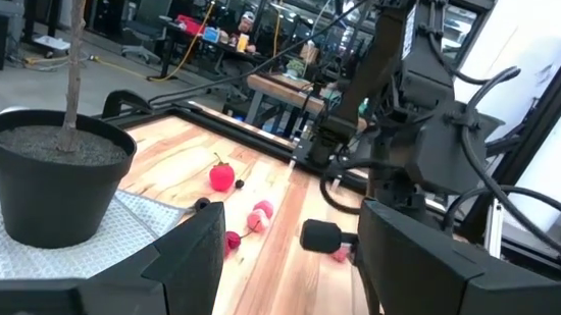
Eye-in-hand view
**What's the fingertip-to-target distance if the target is the black pot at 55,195? Tell me briefly.**
244mm, roughly.

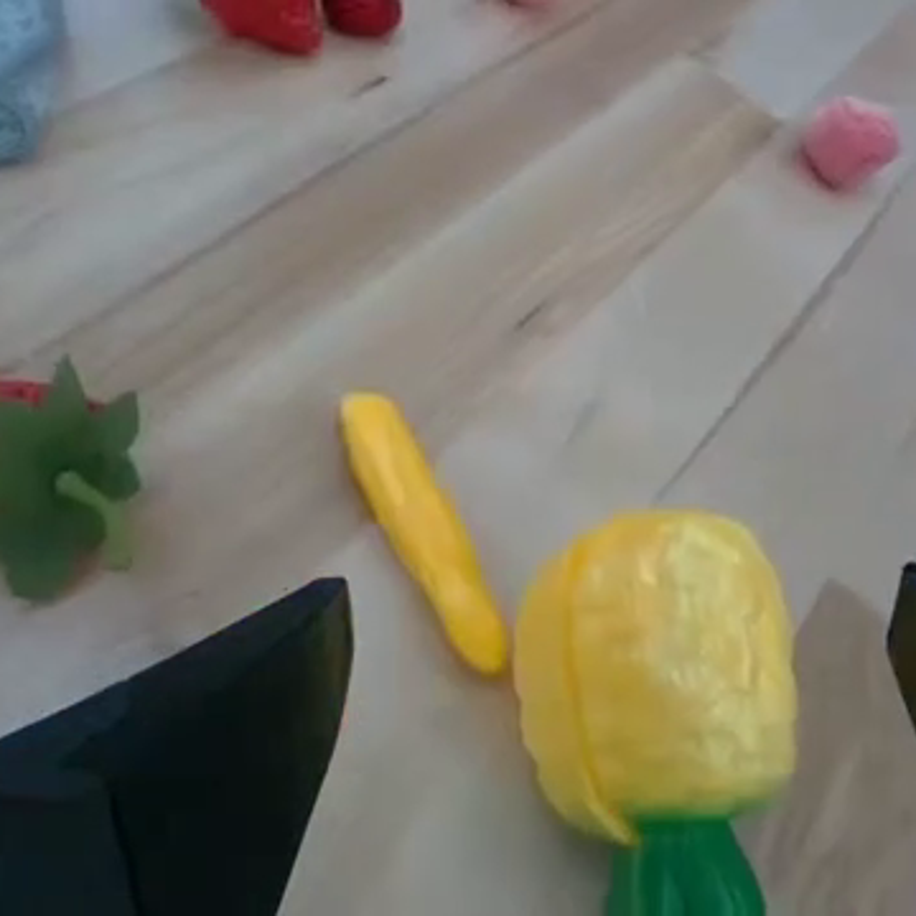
**What's the fingertip-to-target distance if the target is the small strawberry at 19,471? Tell me briefly.**
100mm, roughly.

